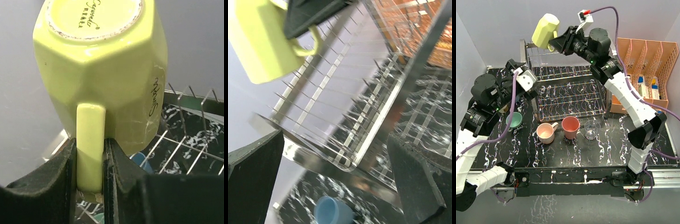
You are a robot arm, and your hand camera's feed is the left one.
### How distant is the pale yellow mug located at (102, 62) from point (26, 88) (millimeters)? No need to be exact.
590 mm

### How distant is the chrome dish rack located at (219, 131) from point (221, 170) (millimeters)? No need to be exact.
126 mm

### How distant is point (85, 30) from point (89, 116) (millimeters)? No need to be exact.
40 mm

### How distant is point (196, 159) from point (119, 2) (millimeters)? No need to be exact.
594 mm

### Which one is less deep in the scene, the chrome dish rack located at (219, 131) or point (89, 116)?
point (89, 116)

